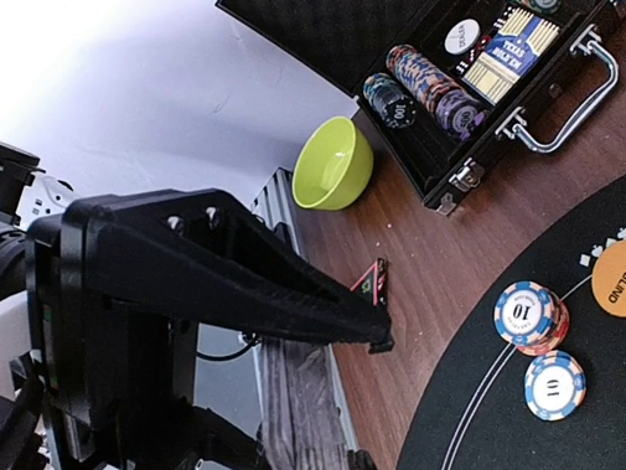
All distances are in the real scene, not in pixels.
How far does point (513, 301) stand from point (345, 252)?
0.241 meters

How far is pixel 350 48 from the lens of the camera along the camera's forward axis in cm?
47.0

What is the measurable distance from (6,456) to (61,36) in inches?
22.38

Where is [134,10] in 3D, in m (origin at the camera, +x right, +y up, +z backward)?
(-0.229, 0.290, -0.456)

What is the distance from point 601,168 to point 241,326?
0.278m

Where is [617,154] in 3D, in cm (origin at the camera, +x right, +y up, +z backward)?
(21.5, 5.8, -24.0)

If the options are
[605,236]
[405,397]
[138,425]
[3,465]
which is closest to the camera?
[3,465]

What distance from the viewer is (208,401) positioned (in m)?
0.620

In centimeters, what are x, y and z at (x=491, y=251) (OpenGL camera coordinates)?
(14.0, -1.2, -31.1)

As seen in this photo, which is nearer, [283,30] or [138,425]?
[138,425]

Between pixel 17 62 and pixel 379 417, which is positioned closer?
pixel 379 417

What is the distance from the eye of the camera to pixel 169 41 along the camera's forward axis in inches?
19.57

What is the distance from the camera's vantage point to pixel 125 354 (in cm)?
12.0

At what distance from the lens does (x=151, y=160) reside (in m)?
0.622

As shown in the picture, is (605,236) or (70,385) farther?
(605,236)

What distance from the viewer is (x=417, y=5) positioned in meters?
0.436

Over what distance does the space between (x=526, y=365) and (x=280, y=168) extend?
50.6 centimetres

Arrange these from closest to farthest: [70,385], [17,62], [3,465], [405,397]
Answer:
[3,465] → [70,385] → [405,397] → [17,62]

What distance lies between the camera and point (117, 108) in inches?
21.55

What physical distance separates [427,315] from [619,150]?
20.5cm

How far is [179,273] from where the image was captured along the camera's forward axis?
9.6 centimetres

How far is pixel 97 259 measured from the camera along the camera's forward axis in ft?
0.307

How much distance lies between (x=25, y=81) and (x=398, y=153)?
1.708 feet
